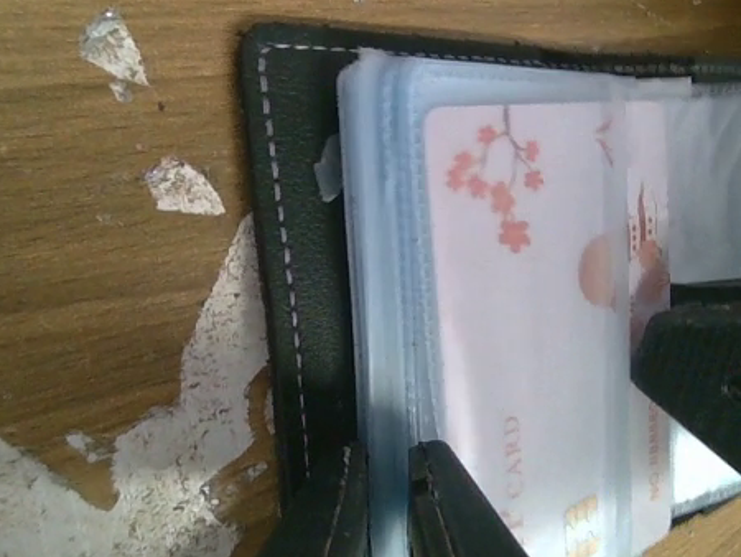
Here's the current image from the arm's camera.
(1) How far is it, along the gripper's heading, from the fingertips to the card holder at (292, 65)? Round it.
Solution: around 0.02 m
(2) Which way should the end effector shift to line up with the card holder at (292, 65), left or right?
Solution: left
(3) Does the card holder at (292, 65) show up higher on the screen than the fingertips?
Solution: yes
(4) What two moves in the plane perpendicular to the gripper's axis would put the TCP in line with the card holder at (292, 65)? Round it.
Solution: left 0.01 m / up 0.06 m
